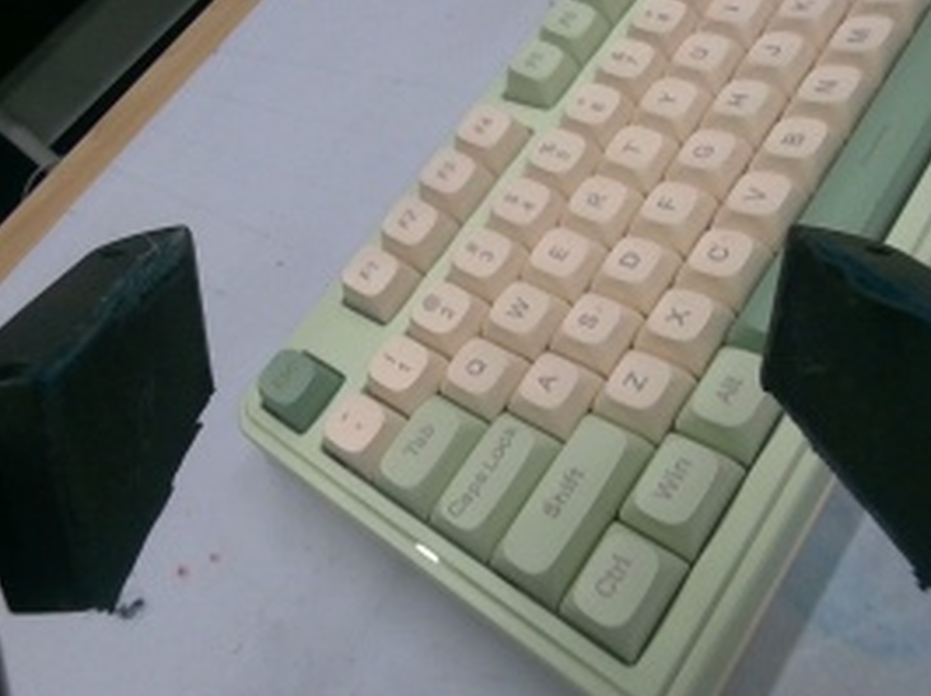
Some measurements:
required jaw opening for the Ctrl key at pixel column 614, row 603:
1.6 cm
more remote of the Ctrl key at pixel column 614, row 603 and the keyboard at pixel column 785, row 64:
the keyboard
